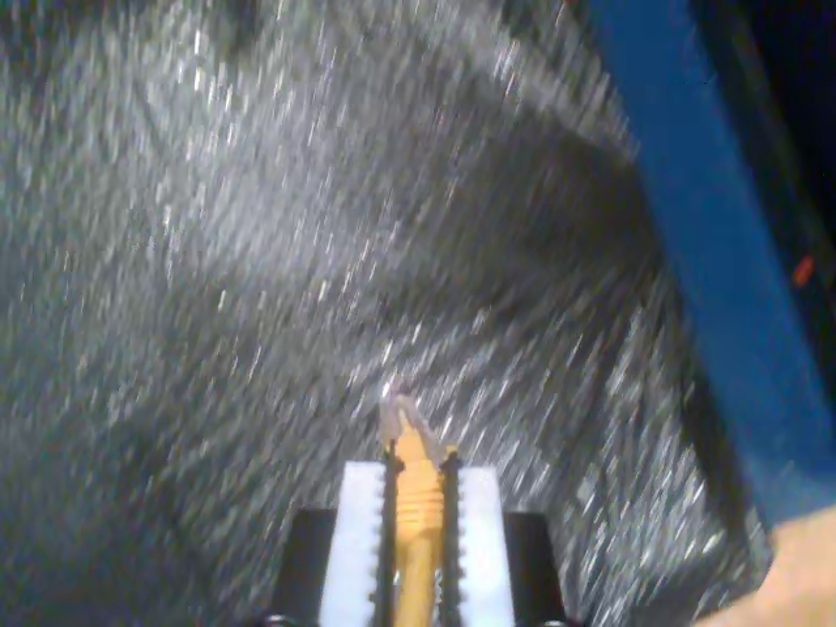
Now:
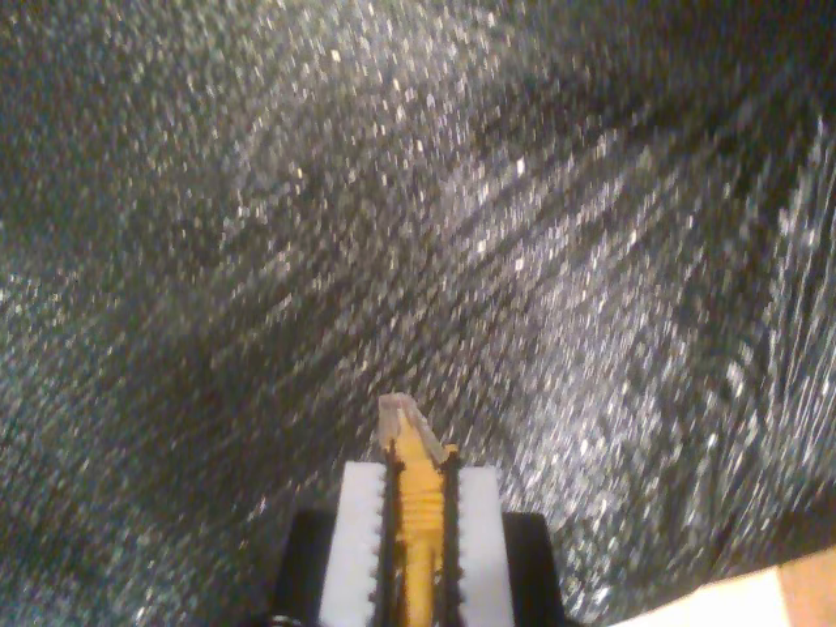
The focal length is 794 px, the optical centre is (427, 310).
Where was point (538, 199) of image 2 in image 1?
[432, 355]
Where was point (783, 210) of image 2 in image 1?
[613, 371]
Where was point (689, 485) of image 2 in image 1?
hidden
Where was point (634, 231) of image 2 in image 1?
[504, 383]
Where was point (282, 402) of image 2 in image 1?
[214, 518]
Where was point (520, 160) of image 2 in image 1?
[418, 324]
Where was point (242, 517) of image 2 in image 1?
[169, 623]
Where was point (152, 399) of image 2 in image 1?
[98, 514]
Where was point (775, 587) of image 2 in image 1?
out of view
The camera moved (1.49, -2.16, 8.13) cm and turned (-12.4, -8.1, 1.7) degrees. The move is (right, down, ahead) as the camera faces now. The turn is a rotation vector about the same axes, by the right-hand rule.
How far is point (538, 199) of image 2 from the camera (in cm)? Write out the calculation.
In image 1: (432, 355)
Lens distortion: small
Corrected for the turn = (432, 355) rotated by (12.4, 8.1, -1.7) degrees = (545, 179)
Disparity in y = 179 − 199 = -20 px
Pixels from centre = 179 − 310 = -131 px
Depth = (focal length × move down − pixels from centre × move ahead) / disparity = (794 × (-2.16) − (-131) × 8.13) / (-20) = (-1715.04 − (-1065.03)) / (-20) = -650.01 / (-20) = 32.5 cm
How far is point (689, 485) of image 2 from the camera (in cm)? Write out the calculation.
In image 1: hidden, so can't triangulate
Estimated depth ≈ 32.5 cm
